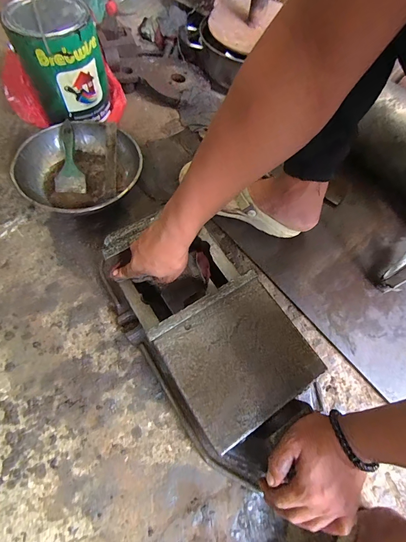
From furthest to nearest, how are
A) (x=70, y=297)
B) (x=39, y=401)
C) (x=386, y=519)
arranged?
(x=70, y=297)
(x=39, y=401)
(x=386, y=519)

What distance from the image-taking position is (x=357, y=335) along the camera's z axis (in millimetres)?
523

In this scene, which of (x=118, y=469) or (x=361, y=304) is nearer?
(x=118, y=469)

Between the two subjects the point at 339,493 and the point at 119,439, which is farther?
the point at 119,439

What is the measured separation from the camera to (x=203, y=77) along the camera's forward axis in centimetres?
83.3

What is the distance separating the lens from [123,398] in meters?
0.47

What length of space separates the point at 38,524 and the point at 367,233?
29.91 inches

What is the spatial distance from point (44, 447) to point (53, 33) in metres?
0.71

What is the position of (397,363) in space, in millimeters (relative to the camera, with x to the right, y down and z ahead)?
(338, 161, 508)

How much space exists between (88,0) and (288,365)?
3.742 feet

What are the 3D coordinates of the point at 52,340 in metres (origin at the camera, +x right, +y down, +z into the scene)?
(-0.258, 0.119, 0.502)

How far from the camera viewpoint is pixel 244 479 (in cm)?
40.5

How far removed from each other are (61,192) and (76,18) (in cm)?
34.1

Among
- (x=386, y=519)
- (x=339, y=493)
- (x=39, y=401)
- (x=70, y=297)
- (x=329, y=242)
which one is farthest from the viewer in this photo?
(x=329, y=242)

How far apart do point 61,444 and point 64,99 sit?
0.67 metres

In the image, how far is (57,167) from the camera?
2.197 feet

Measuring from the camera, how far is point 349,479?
0.998ft

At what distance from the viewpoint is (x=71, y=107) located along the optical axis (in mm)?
662

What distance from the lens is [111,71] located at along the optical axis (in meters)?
0.75

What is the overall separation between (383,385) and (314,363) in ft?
0.66

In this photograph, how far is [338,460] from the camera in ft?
1.00

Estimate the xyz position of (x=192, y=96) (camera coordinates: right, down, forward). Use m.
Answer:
(-0.027, -0.459, 0.770)

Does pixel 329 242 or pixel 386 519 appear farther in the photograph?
pixel 329 242
